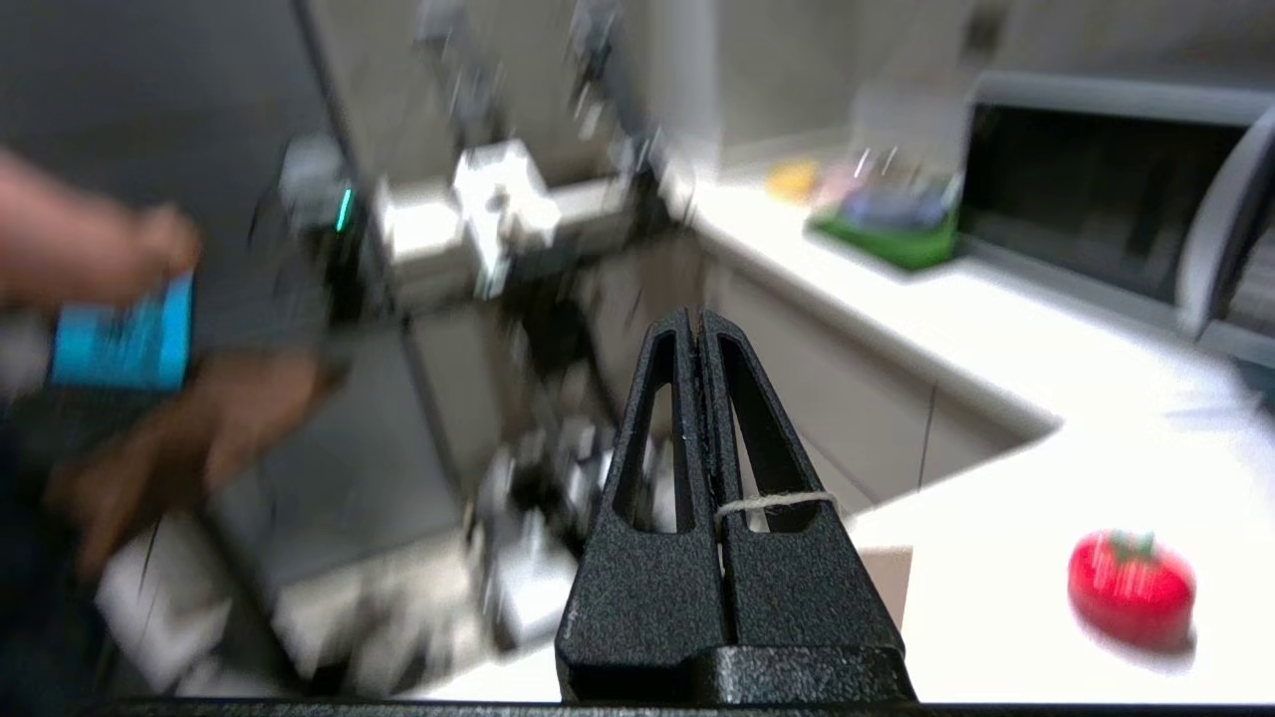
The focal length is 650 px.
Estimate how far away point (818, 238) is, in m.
1.22
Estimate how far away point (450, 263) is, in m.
1.39
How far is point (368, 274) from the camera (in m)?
1.22
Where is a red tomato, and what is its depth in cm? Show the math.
Pixel: (1131, 584)
Edge pixels: (1121, 639), (1139, 537)
Size in pixels = √((1139 − 1121)² + (639 − 537)²) = 104 px
Actual size ≈ 7.6 cm
Depth = focal length × actual size / size in pixels = 650 × 7.6 / 104 = 47.5 cm
